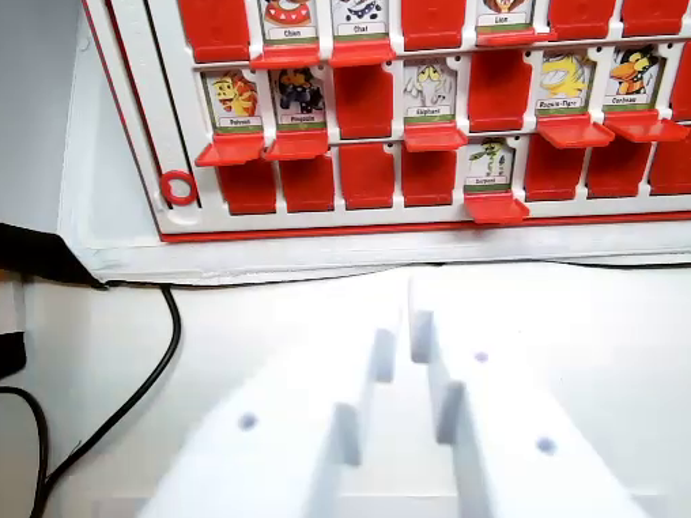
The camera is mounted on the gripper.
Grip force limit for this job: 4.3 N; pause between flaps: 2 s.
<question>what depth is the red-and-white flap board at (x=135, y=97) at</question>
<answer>9.1 inches.</answer>
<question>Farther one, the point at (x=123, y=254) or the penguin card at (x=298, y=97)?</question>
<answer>The point at (x=123, y=254).</answer>
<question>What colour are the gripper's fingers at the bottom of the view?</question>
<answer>The gripper's fingers are white.</answer>
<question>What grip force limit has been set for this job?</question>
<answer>The grip force limit is set at 4.3 N.</answer>
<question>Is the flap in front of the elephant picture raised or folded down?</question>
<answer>Folded down</answer>
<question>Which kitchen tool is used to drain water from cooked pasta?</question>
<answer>A colander</answer>
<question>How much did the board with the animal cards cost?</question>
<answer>The photo can't tell us what the board cost.</answer>
